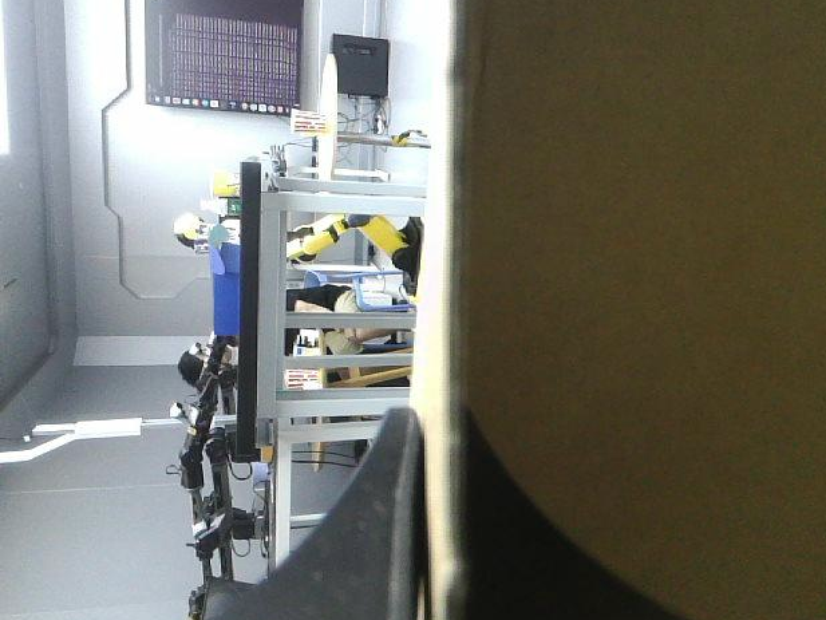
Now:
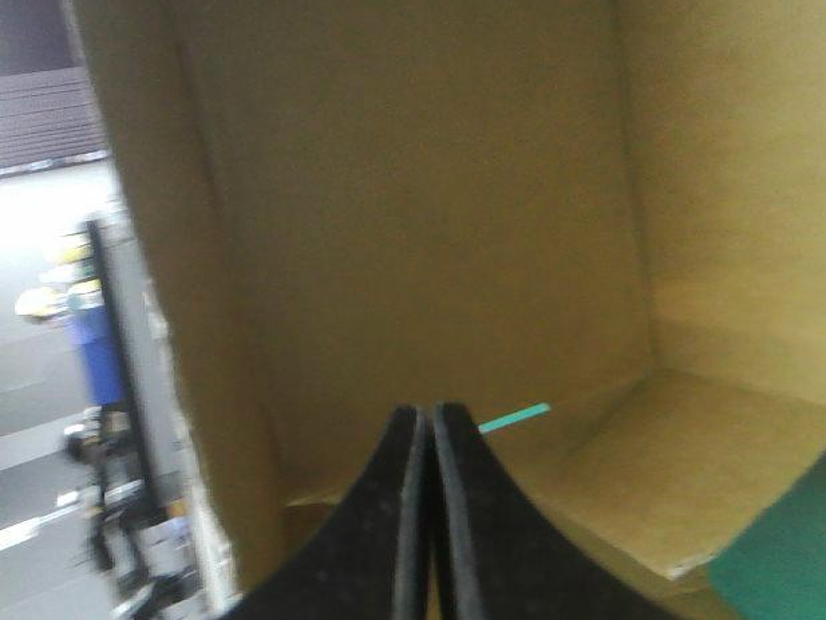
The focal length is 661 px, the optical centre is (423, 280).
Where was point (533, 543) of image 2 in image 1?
on the gripper
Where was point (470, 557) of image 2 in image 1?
on the gripper
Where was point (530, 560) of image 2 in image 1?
on the gripper
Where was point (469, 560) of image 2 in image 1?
on the gripper
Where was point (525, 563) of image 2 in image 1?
on the gripper
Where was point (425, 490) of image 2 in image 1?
on the gripper
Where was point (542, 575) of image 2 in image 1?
on the gripper
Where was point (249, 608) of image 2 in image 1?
on the gripper
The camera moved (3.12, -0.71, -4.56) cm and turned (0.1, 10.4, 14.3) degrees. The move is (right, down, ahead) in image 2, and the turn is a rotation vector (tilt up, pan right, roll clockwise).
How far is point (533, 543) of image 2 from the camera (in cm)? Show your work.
In image 1: it moves with the camera, so can't triangulate
Estimated depth ~ 7.5 cm
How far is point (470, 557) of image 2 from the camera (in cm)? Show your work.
In image 1: it moves with the camera, so can't triangulate
Estimated depth ~ 7.2 cm
